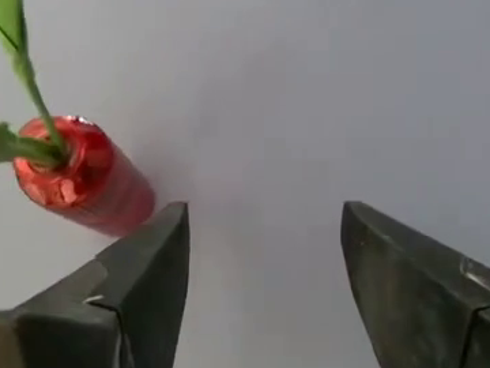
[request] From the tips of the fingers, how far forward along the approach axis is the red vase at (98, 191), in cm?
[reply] 10.6 cm.
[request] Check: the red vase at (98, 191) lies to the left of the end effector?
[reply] Yes.
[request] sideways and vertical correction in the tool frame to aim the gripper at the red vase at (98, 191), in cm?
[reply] Left by 7.5 cm, down by 4.2 cm.
